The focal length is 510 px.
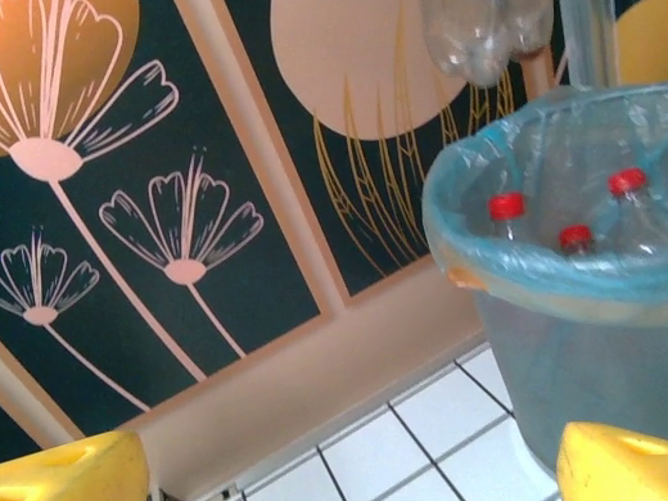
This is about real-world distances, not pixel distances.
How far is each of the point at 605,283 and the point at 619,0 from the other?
478 millimetres

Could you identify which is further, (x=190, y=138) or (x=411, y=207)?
(x=411, y=207)

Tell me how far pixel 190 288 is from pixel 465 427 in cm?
34.0

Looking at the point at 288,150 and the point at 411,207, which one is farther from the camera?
the point at 411,207

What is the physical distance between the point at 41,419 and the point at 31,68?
36.4 centimetres

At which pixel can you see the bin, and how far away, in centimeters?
[621,364], 30.8 centimeters

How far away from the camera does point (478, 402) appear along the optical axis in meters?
0.57

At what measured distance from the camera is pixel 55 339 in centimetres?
52.6

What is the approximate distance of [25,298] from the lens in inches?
19.78

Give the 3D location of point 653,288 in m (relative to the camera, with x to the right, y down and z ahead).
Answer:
(0.164, 0.019, 0.257)

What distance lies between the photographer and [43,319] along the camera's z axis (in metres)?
0.52

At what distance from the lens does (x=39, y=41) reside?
0.44 meters

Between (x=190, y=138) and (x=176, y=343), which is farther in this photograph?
(x=176, y=343)

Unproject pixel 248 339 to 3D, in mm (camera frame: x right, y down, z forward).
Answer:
(-103, 108, 611)

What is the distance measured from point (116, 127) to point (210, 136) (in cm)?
8.8

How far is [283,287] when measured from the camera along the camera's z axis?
60.5 cm

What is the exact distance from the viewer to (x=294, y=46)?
1.699 ft

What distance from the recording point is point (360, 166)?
0.59 metres
